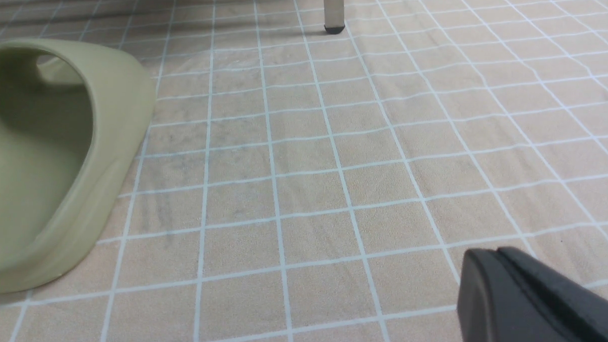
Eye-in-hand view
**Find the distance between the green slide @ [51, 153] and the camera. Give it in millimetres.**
Close to 330 mm.

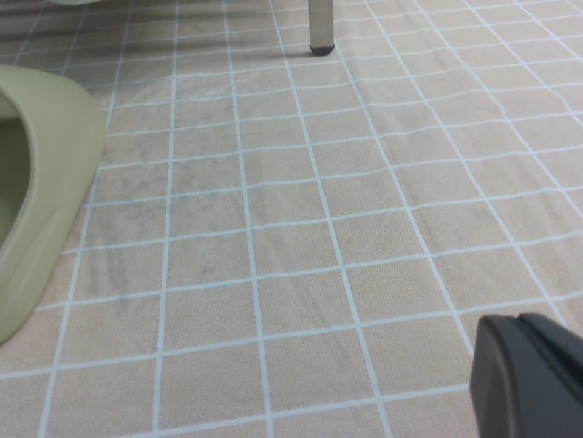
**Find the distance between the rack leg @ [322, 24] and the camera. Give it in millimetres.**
Close to 470 mm.

